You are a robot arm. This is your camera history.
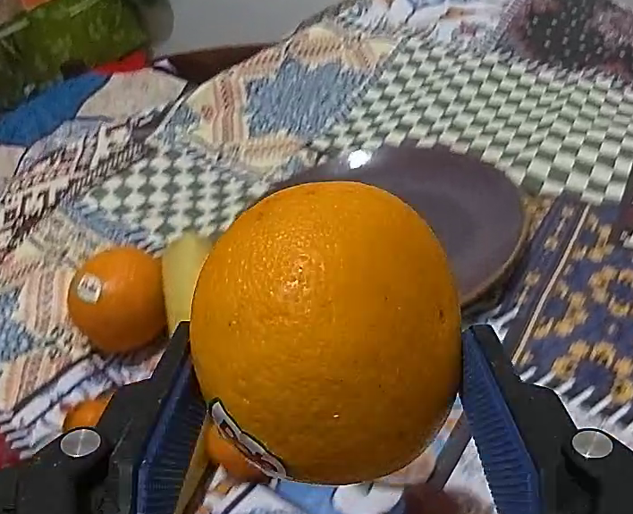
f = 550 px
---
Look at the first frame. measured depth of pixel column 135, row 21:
1.66 m
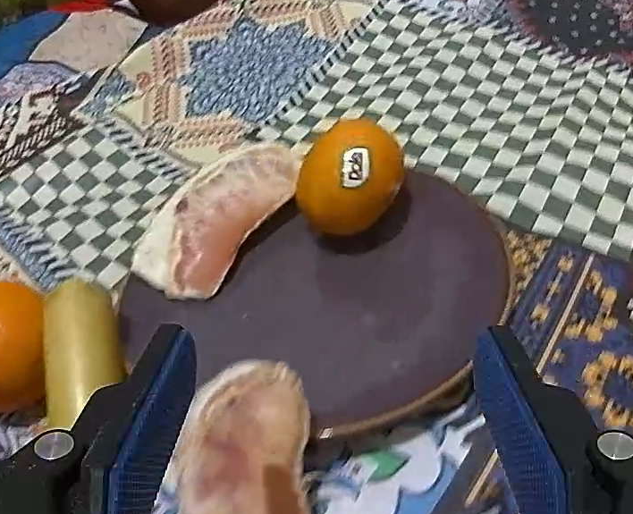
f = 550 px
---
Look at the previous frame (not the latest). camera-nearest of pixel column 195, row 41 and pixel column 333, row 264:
Pixel column 333, row 264
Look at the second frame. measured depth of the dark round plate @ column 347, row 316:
0.26 m
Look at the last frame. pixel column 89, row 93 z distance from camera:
0.44 m
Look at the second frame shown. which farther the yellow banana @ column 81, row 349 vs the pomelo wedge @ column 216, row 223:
The pomelo wedge
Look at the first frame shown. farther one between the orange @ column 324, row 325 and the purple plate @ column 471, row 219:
The purple plate
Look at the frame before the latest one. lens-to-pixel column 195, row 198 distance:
0.44 m
